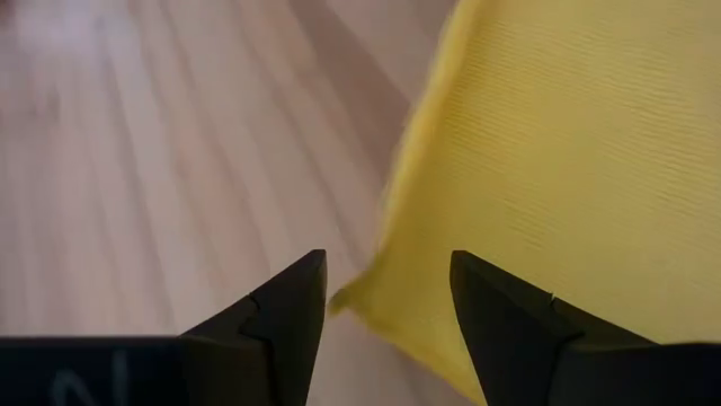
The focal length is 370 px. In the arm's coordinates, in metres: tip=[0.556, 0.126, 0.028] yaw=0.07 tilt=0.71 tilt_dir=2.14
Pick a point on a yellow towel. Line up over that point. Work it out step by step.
Yellow towel: at (557, 178)
Where the gripper would land: (414, 275)
Offset right in the image ≈ 0.048 m
Offset up in the image ≈ 0.030 m
Image right, in the arm's axes = (cos(yaw), sin(yaw)) = (cos(0.07), sin(0.07)) = (0.998, 0.070)
Image up, in the arm's axes = (-sin(yaw), cos(yaw)) = (-0.070, 0.998)
Move = offset right * image right + offset up * image up = 0.048 * (0.998, 0.070) + 0.030 * (-0.070, 0.998) = (0.046, 0.033) m
New position = tip + move = (0.556, 0.126) + (0.046, 0.033) = (0.602, 0.159) m
Length of the move = sqrt(0.046^2 + 0.033^2) = 0.057 m
Lined up to begin with (within 0.02 m)? 0.057 >= 0.02, so no
